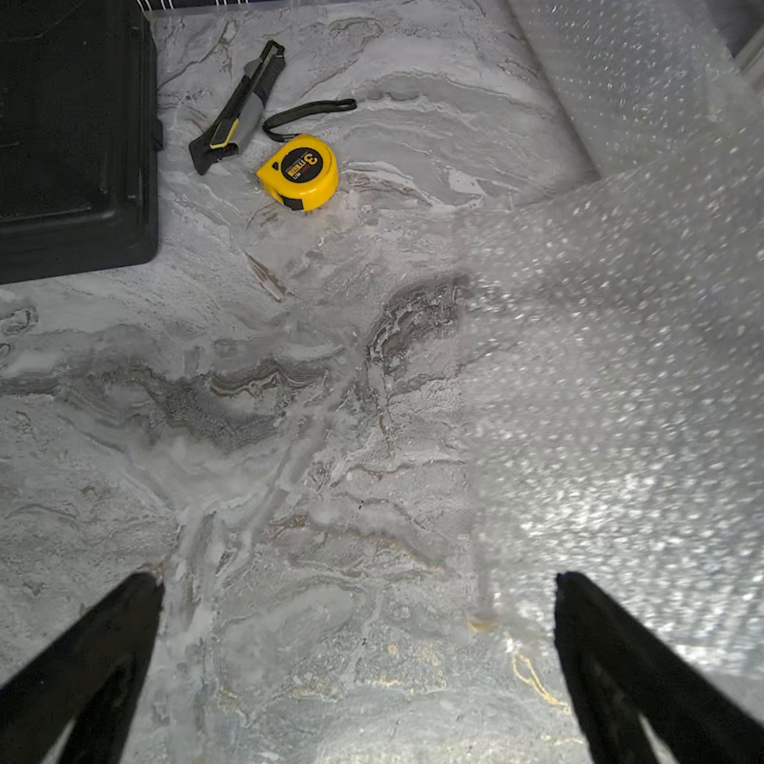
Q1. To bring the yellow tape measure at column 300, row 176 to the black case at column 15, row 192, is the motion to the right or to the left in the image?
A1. Left

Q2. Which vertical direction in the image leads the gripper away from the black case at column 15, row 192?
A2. Down

